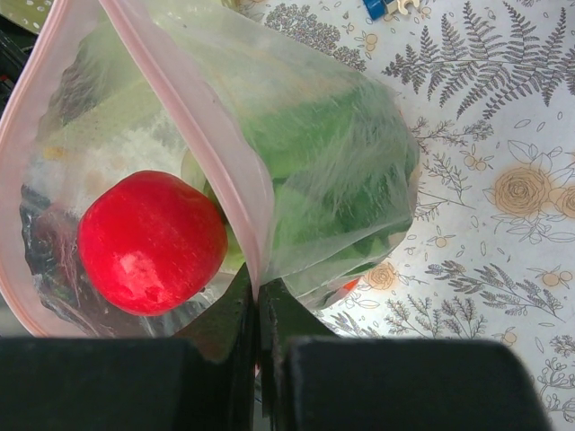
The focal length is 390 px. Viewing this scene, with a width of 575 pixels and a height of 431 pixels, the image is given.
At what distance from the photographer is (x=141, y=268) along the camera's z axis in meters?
0.151

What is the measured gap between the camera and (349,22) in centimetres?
39.3

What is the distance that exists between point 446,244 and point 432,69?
0.531 feet

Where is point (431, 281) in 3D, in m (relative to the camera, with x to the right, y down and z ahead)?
(0.134, 0.062, 0.373)

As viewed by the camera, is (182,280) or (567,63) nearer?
(182,280)

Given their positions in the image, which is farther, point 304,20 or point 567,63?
point 304,20

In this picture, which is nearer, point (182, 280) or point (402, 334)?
point (182, 280)

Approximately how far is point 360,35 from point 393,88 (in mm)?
64

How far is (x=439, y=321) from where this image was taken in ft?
1.217

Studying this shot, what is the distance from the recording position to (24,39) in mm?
364

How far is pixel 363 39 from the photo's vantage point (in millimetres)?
388

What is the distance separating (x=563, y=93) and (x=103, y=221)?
365mm

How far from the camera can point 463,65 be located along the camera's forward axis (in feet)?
1.175

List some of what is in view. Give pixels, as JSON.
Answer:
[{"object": "pink zipper", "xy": [186, 99]}]

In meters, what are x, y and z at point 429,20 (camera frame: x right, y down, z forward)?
(0.130, -0.180, 0.367)

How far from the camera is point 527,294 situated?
0.345 meters

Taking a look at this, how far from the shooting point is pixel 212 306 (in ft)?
0.311

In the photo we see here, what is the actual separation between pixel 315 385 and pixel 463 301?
373 mm
